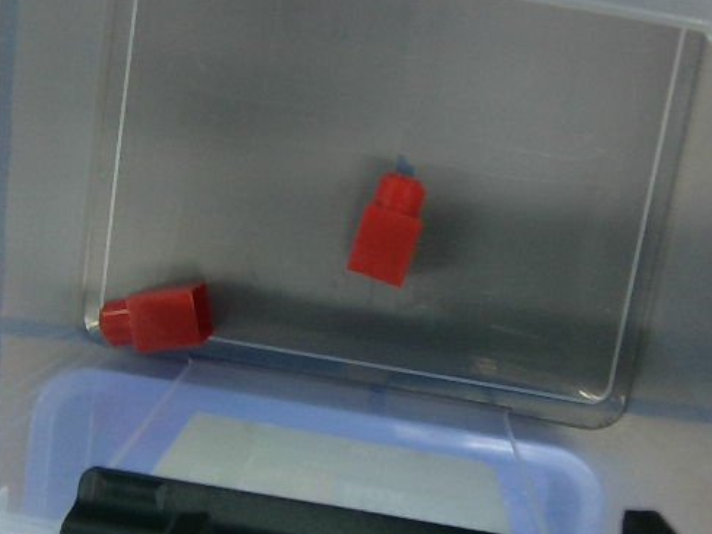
spatial distance the spot at pixel (x=207, y=183) to the spot at pixel (x=476, y=304) (mm): 171
depth of the spot at pixel (x=207, y=183) (mm): 391
estimated depth of the spot at pixel (x=2, y=318) (mm): 406
the spot at pixel (x=221, y=108) depth (from camera) (mm): 386
viewer distance to the spot at pixel (x=416, y=407) (mm): 383
range to the spot at pixel (x=511, y=372) (mm): 396
the spot at pixel (x=221, y=108) / the spot at pixel (x=416, y=407) distance (mm): 203
